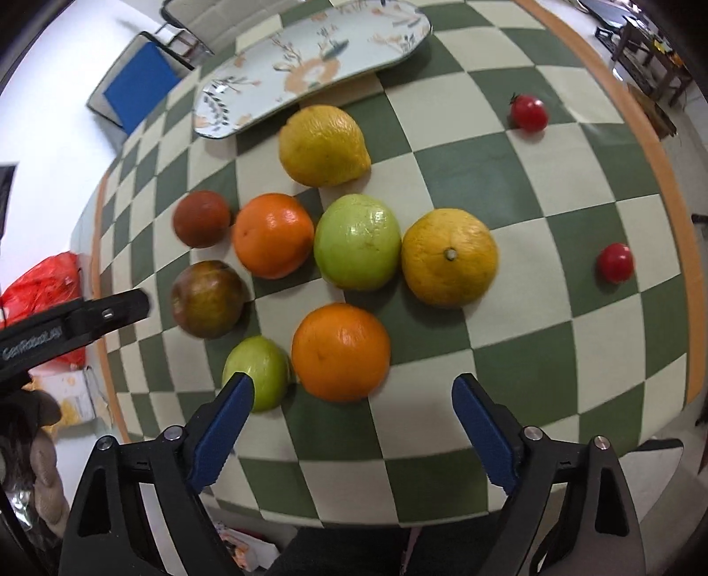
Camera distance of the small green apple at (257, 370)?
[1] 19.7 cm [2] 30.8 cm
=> [1]
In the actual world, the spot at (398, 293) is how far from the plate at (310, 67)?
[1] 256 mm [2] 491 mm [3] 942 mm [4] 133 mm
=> [1]
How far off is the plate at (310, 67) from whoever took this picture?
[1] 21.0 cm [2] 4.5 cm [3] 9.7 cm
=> [1]
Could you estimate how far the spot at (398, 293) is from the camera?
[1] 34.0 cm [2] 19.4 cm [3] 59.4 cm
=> [2]
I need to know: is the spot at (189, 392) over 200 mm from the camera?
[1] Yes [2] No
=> [1]
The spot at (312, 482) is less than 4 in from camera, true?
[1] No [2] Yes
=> [1]
